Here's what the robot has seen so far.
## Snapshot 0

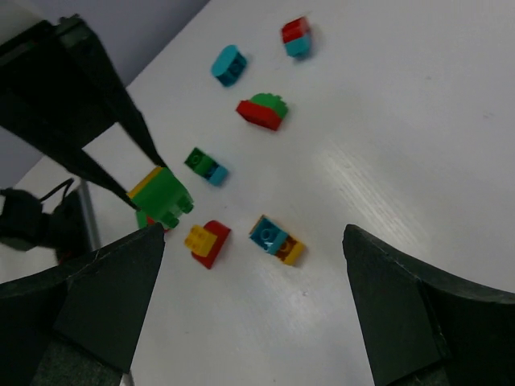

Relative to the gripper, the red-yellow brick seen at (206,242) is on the left.
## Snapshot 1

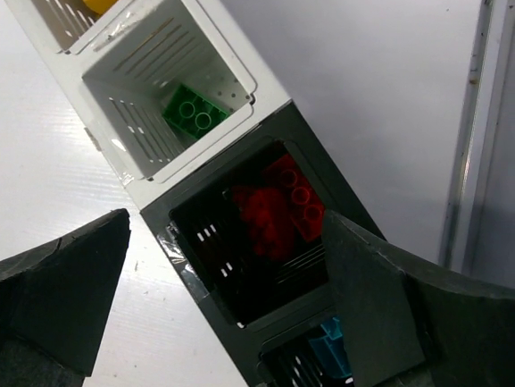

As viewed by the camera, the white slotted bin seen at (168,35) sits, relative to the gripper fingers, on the left.
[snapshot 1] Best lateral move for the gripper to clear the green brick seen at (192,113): right.
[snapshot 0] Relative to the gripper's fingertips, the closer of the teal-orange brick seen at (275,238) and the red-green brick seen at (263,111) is the teal-orange brick.
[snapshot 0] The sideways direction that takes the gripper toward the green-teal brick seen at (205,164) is left.
